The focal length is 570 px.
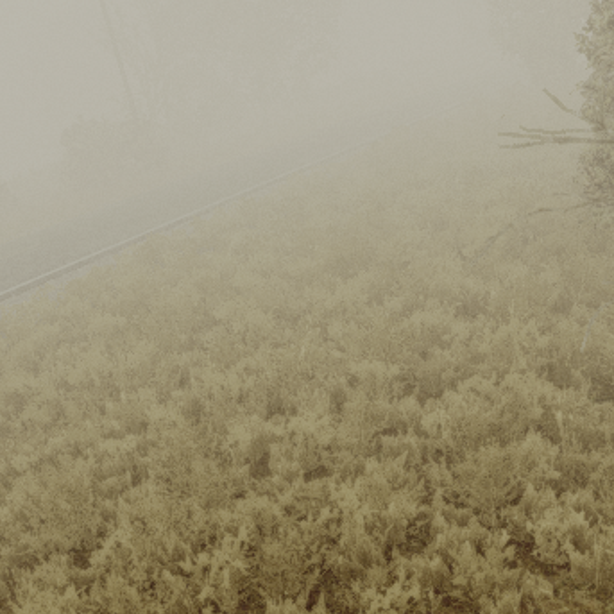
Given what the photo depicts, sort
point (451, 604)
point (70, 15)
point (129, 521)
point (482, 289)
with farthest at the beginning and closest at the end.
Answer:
point (70, 15) > point (482, 289) > point (129, 521) > point (451, 604)

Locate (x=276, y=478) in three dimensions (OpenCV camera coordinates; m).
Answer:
(-0.28, 1.56, 5.04)

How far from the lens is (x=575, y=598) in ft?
12.3

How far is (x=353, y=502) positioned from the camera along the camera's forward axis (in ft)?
13.0

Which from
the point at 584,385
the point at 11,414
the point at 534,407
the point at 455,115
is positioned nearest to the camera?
the point at 534,407

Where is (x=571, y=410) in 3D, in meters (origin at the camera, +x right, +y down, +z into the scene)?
(2.27, 0.96, 5.44)

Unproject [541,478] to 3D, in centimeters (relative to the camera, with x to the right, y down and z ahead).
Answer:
(174, 134, 458)

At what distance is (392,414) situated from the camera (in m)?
5.78

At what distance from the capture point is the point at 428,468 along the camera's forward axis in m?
5.14

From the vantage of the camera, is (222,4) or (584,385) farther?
(222,4)

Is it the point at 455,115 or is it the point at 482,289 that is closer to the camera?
the point at 482,289

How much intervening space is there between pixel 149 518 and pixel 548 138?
150 inches

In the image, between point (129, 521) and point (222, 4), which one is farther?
point (222, 4)

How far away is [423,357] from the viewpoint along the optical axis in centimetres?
730

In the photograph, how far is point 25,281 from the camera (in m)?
13.5

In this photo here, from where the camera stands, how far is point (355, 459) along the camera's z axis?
5108 mm

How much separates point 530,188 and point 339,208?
4144 mm

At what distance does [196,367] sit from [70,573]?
389 centimetres

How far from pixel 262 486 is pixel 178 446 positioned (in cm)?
88

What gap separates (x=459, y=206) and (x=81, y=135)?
81.7 ft
